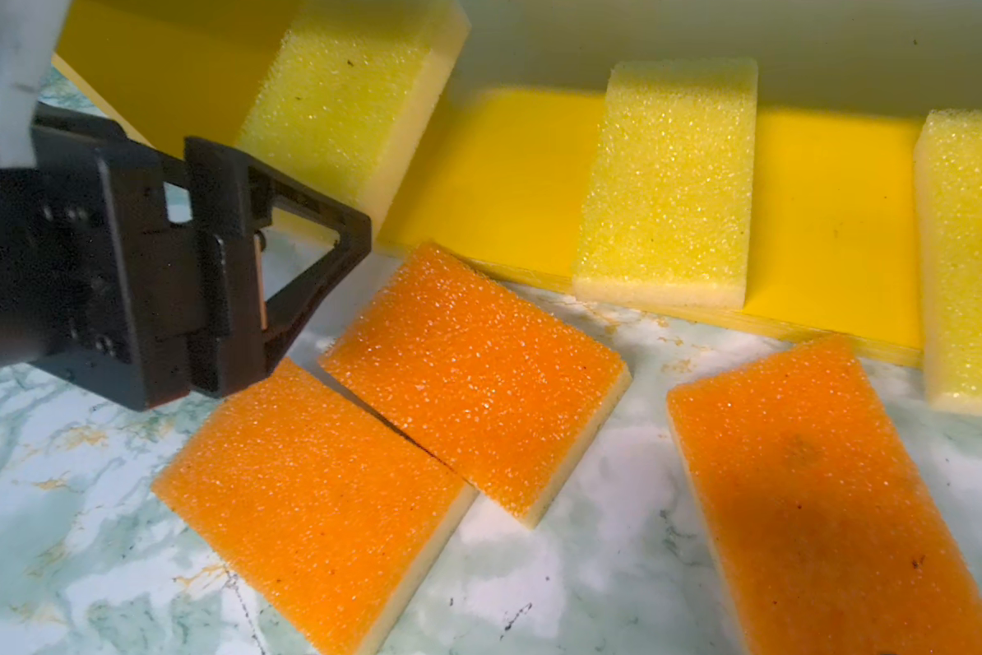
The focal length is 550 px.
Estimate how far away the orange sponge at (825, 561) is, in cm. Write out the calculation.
Real size ≈ 6.9 cm
Endpoints: (729, 595), (942, 520)
Size in the image = √((942 − 729)² + (595 − 520)²) = 226 px
Distance from the camera = focal length × real size / size in the image = 550 × 6.9 / 226 = 16.8 cm
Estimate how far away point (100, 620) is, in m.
0.223
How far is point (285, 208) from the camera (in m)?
0.189
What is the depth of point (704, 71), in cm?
25.6
